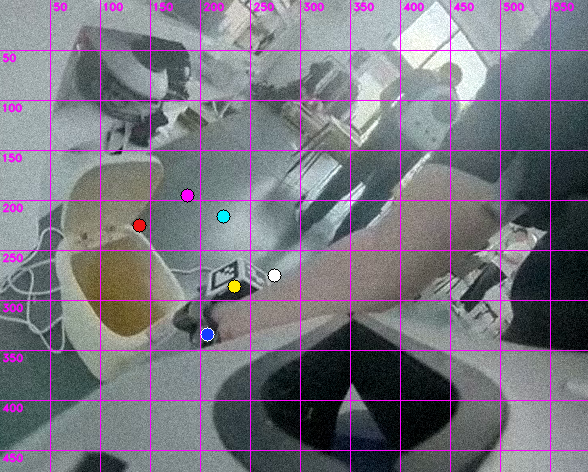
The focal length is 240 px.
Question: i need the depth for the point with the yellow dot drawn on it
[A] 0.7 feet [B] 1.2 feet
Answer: B

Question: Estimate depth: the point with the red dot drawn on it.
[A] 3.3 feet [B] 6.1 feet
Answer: A

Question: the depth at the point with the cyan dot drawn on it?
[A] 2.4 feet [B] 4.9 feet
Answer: B

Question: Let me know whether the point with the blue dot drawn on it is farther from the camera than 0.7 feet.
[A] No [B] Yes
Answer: B

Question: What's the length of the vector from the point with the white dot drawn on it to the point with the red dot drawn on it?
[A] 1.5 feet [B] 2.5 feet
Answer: B

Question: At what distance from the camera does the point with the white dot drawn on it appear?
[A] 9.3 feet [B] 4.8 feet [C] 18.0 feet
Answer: B

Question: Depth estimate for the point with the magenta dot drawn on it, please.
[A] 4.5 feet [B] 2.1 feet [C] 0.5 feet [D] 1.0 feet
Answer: A

